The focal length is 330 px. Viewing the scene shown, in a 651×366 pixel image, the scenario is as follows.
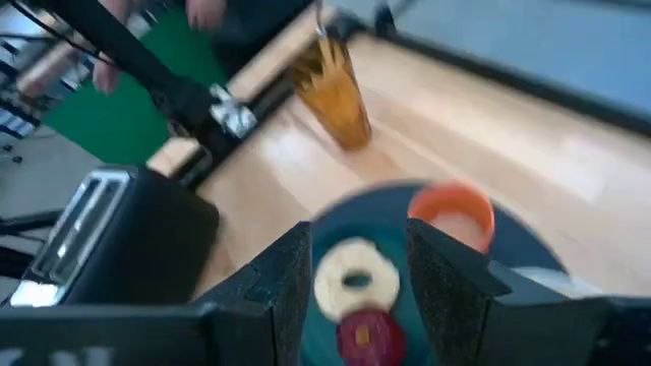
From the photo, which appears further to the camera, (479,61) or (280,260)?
(479,61)

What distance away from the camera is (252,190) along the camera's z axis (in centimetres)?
59.1

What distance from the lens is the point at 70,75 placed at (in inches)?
57.24

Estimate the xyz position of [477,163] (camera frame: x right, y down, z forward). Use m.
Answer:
(0.210, -0.026, 0.448)

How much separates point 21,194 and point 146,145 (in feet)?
6.420

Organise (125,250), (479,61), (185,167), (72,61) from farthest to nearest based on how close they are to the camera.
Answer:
(72,61), (185,167), (479,61), (125,250)

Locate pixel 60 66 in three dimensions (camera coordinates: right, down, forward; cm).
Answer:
(-113.3, -49.8, 141.0)

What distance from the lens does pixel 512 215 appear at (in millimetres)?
396

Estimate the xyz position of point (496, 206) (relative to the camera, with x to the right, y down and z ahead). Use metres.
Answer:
(0.215, 0.031, 0.407)

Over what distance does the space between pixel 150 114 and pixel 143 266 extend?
4.650 feet

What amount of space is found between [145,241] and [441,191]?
38.6 centimetres

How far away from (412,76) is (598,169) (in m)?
0.302

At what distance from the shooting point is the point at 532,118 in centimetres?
44.7

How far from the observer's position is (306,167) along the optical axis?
56.8 centimetres

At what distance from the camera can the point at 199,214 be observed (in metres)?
0.530

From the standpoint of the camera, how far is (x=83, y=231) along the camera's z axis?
42.5 cm

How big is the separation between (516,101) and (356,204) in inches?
10.73

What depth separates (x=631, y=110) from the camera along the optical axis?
0.385m

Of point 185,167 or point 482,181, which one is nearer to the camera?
point 482,181

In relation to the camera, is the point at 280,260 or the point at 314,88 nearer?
the point at 280,260

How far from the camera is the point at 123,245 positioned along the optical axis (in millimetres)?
419

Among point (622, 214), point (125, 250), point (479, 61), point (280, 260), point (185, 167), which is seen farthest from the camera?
point (185, 167)

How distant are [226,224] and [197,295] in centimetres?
12.4
